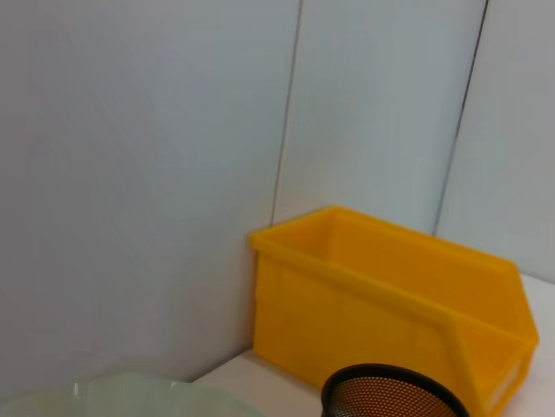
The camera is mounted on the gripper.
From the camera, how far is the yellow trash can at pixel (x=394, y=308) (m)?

0.449 m

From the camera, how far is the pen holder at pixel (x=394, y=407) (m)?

0.383 m

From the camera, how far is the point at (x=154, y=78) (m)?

0.393 m

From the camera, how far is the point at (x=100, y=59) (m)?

0.357 m

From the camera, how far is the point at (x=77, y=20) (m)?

0.338 m

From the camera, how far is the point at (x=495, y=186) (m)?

0.832 m

